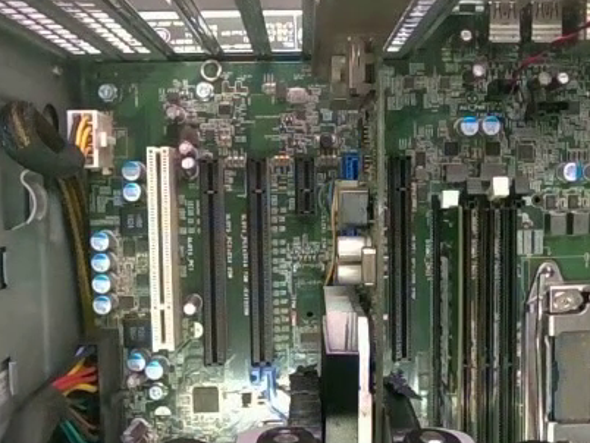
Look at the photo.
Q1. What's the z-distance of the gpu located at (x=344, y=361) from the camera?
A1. 5.2 in

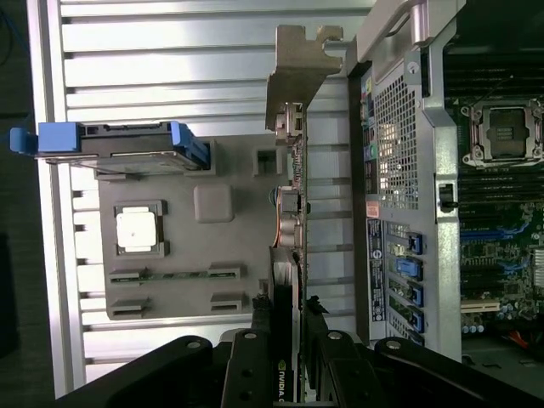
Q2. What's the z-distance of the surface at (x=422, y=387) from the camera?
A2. 3.5 in

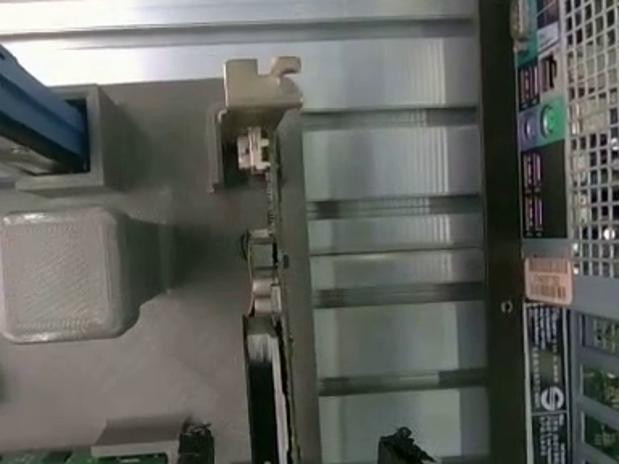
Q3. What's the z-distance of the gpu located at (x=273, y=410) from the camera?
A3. 7.9 in

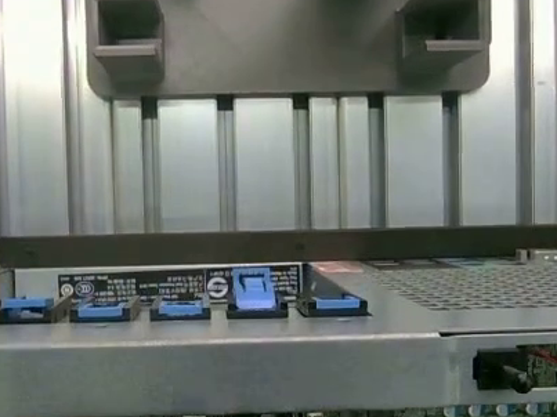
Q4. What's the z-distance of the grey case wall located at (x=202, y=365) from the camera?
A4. 4.6 in

